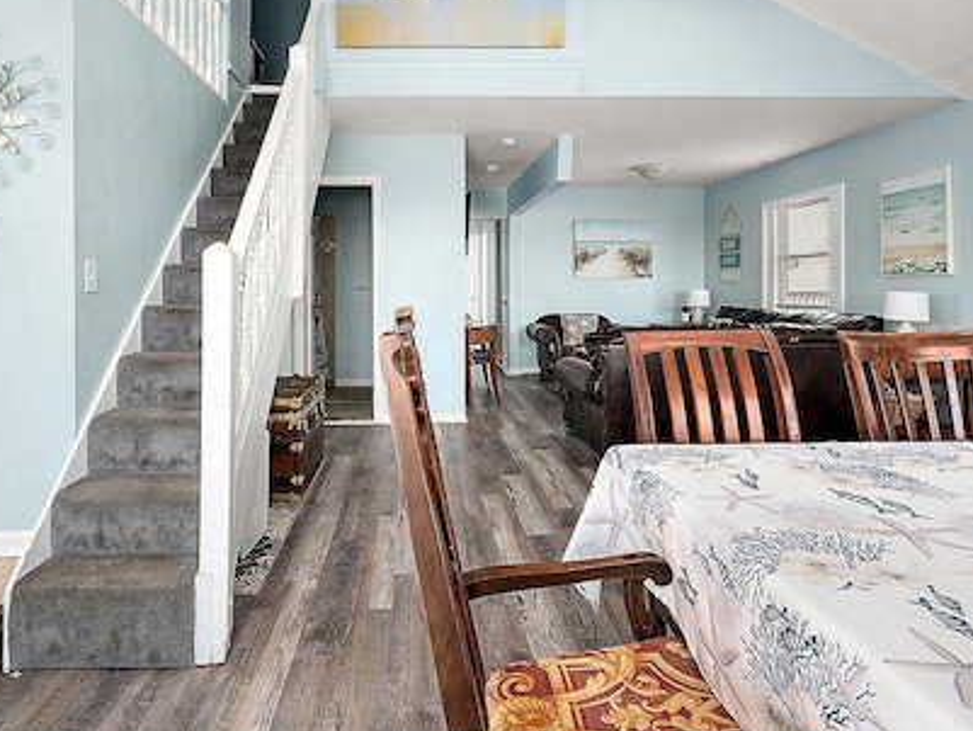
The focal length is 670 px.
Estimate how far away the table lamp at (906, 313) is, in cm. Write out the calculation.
Endpoints: (882, 311), (930, 311)
Actual size ≈ 32.7 cm
Size in the image = 930 - 882 = 48 px
Depth = focal length · actual size / size in the image = 670 · 32.7 / 48 = 456.4 cm
